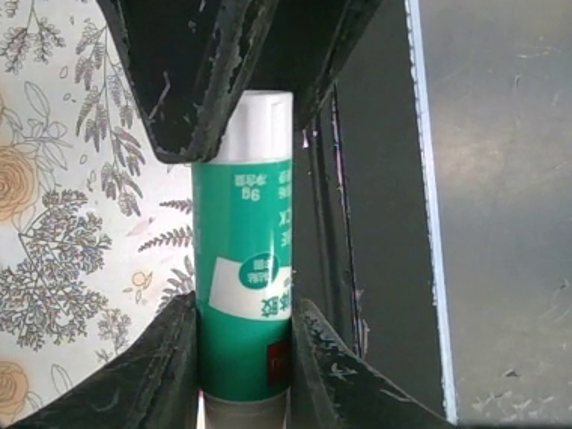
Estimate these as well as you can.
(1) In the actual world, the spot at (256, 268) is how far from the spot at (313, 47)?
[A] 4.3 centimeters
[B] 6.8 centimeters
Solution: [A]
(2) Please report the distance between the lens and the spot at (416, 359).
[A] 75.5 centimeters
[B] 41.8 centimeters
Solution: [B]
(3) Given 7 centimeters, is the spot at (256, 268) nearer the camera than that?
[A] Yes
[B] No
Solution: [B]
